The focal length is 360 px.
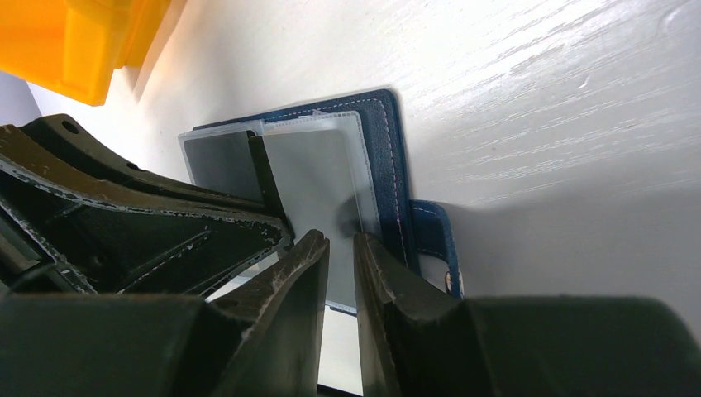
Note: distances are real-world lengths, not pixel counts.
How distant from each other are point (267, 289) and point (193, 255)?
0.10 metres

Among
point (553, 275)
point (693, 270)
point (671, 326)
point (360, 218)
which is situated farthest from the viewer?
point (360, 218)

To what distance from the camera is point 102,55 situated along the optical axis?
0.732 feet

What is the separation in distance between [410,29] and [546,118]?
0.05m

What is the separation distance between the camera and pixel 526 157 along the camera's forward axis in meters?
0.10

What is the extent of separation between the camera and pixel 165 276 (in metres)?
0.17

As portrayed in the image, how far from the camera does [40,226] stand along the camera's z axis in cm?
13.6

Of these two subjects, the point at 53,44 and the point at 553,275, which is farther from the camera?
the point at 53,44

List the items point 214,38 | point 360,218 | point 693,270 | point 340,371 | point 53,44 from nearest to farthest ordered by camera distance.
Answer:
point 693,270, point 360,218, point 214,38, point 340,371, point 53,44

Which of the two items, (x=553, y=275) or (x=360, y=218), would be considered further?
(x=360, y=218)

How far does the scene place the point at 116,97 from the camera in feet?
1.05

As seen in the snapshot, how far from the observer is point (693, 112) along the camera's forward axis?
0.08 m

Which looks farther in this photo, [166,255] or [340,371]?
[340,371]

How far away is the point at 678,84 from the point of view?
78 mm

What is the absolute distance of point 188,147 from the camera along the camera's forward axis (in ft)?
0.79

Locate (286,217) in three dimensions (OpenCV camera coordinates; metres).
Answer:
(-0.031, 0.010, 0.182)

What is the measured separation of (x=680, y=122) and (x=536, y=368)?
84 mm

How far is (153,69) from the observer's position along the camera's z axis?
25.1 centimetres

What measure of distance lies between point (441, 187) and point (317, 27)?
0.260 feet

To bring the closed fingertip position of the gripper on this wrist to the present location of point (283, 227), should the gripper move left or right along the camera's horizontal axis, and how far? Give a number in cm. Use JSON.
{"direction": "left", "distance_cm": 3.0}

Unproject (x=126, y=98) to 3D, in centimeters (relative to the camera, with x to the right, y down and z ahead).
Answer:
(-19.1, -8.5, 30.5)

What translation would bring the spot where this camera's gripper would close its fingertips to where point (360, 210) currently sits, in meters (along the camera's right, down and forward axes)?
(0.008, -0.013, 0.000)

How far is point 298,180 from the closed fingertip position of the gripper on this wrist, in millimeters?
38

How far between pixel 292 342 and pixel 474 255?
7.9 cm

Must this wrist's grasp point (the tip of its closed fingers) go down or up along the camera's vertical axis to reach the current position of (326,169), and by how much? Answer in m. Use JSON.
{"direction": "up", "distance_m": 0.030}

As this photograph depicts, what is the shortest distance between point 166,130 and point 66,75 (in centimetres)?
7.3

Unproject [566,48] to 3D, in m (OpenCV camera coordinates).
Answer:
(0.056, -0.038, 0.090)
